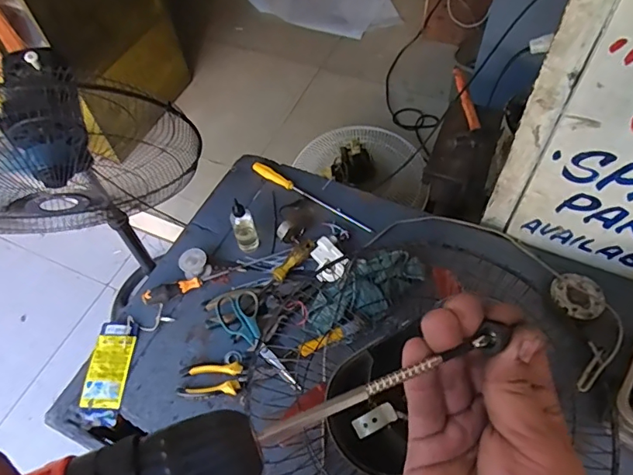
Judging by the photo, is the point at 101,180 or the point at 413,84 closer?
the point at 101,180

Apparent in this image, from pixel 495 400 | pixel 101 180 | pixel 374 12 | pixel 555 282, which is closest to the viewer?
pixel 495 400

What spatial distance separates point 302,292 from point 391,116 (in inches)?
46.91

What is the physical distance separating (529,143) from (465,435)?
0.65 m

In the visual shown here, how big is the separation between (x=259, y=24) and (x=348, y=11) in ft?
1.57

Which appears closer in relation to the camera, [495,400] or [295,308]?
[495,400]

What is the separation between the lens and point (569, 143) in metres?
0.73

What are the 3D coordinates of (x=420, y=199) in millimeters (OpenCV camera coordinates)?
(320, -116, 1499)

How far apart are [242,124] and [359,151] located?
23.12 inches

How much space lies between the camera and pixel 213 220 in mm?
1003

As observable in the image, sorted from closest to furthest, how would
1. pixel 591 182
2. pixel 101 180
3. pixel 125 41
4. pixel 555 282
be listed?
pixel 591 182 < pixel 555 282 < pixel 101 180 < pixel 125 41

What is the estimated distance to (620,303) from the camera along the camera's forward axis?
89.3 centimetres

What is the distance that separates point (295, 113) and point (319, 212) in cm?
94.5

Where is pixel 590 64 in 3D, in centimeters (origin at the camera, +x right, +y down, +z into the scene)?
(35.4, -22.3, 62.7)

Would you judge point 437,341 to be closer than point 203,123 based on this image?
Yes

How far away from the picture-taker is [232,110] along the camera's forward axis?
1.85m

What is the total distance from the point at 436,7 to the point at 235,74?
2.790 feet

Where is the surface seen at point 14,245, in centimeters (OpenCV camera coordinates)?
(-112.6, 3.0, 180.8)

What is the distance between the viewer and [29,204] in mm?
772

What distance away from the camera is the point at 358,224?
0.98 m

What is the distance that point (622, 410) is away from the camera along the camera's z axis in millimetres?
649

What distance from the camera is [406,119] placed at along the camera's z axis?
6.060ft

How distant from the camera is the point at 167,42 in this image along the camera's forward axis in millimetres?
1767
